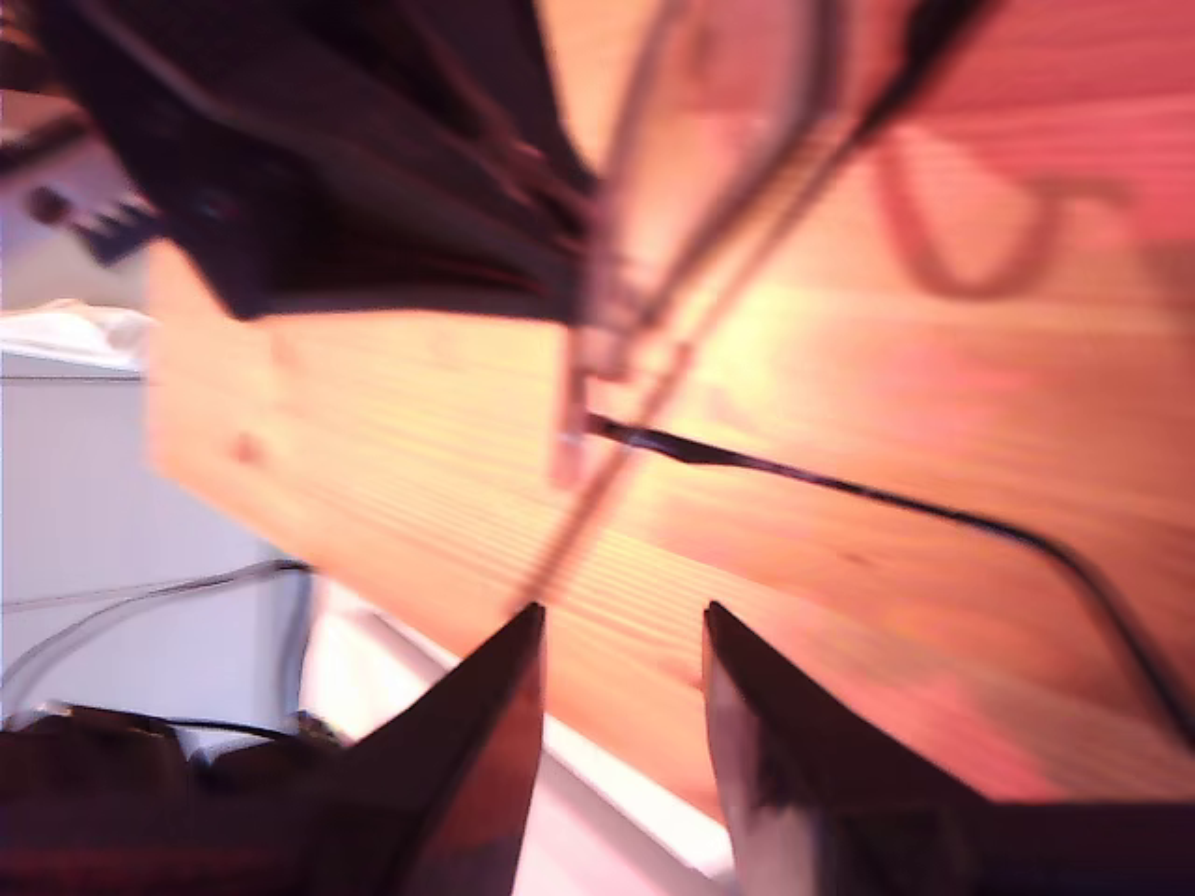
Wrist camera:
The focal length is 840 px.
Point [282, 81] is 17.4 cm above the tabletop.
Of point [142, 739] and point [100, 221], point [100, 221] is higher.
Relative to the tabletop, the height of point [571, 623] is 0.0 cm.
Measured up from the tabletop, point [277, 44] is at 17.4 cm.
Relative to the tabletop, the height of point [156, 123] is 18.4 cm.
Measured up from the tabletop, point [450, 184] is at 16.3 cm.
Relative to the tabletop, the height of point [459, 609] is 0.0 cm.
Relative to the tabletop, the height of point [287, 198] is 16.2 cm.
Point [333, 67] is 16.8 cm above the tabletop.
